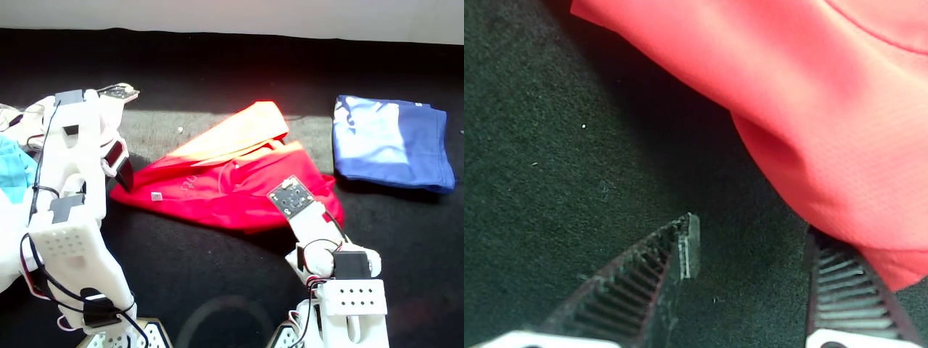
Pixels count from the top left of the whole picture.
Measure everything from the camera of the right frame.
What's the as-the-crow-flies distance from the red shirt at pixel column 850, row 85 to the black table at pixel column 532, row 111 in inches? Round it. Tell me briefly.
I get 5 inches.

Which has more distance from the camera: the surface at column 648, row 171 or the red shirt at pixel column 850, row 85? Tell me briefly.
the surface at column 648, row 171

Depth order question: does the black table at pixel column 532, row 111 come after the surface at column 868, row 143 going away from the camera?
Yes

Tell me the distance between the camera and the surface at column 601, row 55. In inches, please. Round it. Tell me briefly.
Close to 6 inches.

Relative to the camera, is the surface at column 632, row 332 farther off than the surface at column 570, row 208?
No

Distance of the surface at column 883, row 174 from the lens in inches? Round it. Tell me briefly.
About 4 inches.

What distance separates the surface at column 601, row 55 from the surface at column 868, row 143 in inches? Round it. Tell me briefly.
That's roughly 4 inches.

